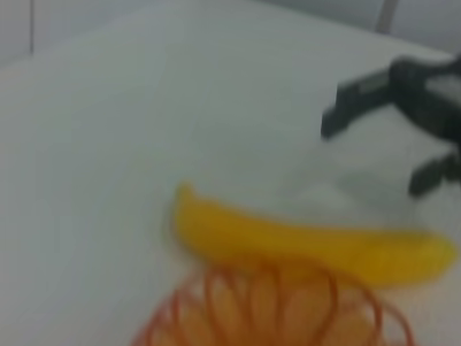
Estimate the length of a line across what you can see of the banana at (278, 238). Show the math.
Real size ≈ 17.4 cm
Opposite edges: (173, 218), (444, 272)
Size in the image = √((444 - 173)² + (272 - 218)²) = 276 px
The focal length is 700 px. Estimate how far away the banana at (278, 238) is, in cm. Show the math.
Distance = focal length × real size / size in the image = 700 × 17.4 / 276 = 44.1 cm
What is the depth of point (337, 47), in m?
0.808
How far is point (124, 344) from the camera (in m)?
0.377
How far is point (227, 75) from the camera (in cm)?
70.4
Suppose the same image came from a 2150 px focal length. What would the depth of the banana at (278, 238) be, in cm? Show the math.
Distance = focal length × real size / size in the image = 2150 × 17.4 / 276 = 135.5 cm
